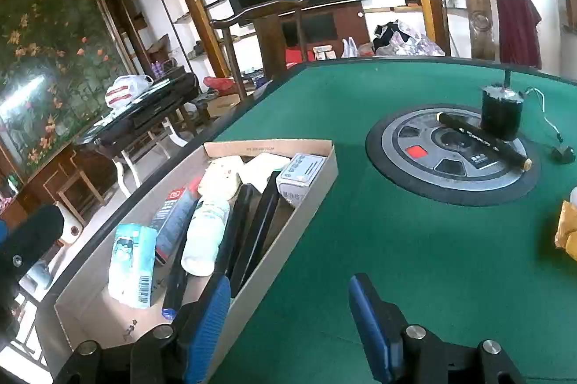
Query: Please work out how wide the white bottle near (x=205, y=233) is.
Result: 1.2 in
